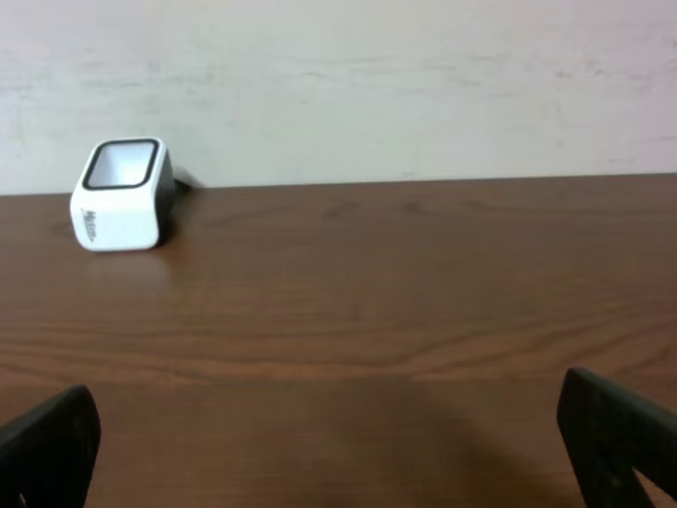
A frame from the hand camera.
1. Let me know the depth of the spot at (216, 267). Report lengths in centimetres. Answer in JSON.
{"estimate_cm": 45}
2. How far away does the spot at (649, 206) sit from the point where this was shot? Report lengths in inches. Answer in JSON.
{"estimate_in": 21}
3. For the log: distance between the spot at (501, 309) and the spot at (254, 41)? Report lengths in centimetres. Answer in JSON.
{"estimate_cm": 39}
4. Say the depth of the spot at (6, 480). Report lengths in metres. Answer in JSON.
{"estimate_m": 0.07}
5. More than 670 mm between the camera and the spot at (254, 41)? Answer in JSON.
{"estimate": false}
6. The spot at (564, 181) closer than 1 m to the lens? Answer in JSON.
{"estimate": true}
